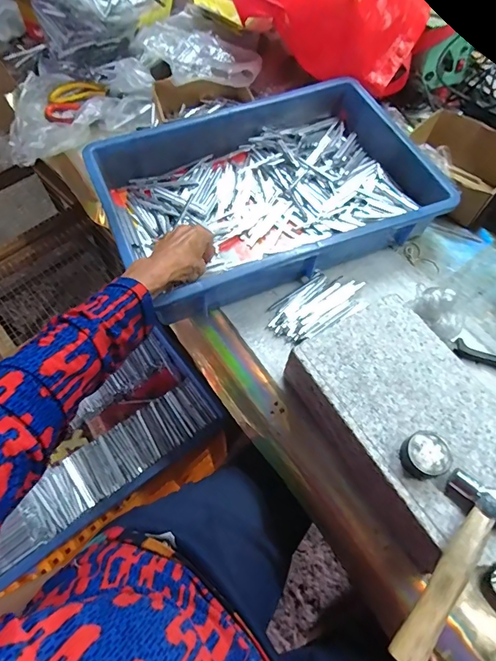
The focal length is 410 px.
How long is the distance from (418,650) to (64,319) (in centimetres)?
37.3

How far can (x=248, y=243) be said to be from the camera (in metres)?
0.584

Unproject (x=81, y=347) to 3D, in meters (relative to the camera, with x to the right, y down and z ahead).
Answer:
(-0.139, 0.014, 0.342)

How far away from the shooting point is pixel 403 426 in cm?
38.6

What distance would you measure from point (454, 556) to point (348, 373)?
17.3 cm

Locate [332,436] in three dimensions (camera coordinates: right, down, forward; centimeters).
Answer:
(9.2, 11.5, 44.3)

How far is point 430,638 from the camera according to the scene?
298 millimetres

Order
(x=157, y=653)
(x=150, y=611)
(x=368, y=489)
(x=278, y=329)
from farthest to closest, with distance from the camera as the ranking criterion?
1. (x=278, y=329)
2. (x=368, y=489)
3. (x=150, y=611)
4. (x=157, y=653)

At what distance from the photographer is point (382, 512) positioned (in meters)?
0.413

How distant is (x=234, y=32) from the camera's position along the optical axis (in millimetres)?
707

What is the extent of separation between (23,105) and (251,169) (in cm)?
45.3

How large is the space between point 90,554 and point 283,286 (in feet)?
1.251

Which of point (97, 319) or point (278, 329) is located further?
point (278, 329)

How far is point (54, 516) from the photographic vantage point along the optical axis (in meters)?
0.624

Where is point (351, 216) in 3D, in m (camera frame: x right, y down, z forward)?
(0.146, -0.161, 0.580)

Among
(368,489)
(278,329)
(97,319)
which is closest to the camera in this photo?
(97,319)

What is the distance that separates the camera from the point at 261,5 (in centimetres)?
65.9

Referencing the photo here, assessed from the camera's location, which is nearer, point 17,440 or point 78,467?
point 17,440

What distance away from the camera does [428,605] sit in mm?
307

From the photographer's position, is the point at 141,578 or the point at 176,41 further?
the point at 176,41

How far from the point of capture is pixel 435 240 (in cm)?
60.8

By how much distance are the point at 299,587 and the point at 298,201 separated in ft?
2.535

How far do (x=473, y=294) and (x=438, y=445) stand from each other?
290mm
